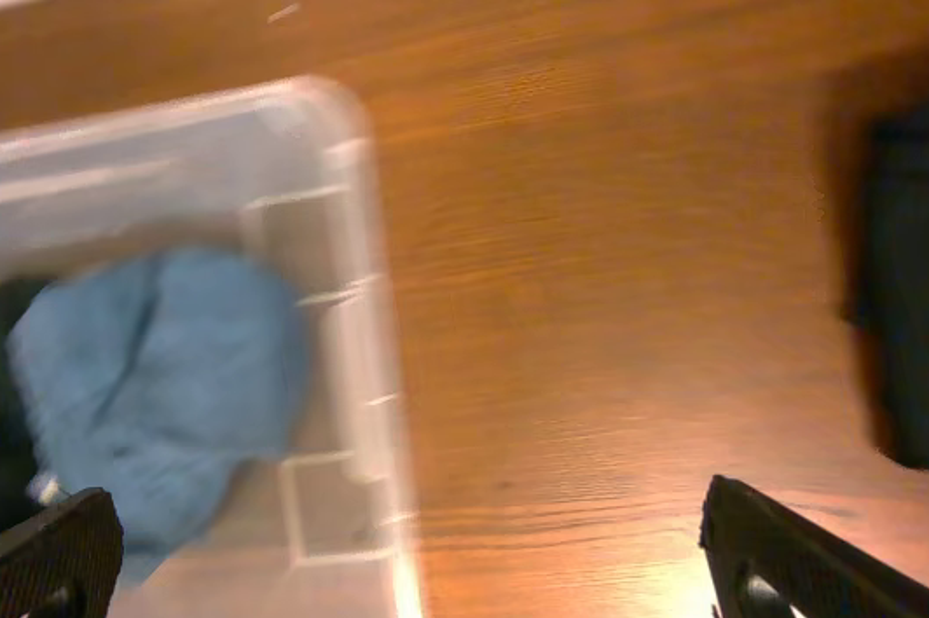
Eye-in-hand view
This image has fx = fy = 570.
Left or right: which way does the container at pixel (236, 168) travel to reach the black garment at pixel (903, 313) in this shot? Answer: right
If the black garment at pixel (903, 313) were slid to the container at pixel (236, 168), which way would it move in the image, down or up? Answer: up
